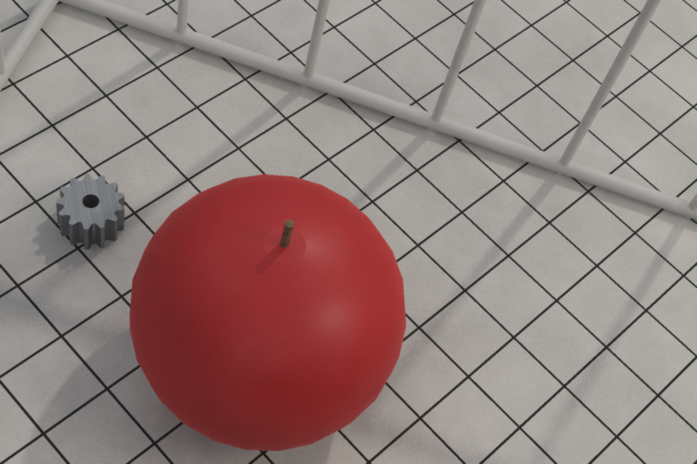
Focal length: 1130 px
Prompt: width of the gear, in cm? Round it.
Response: 2 cm

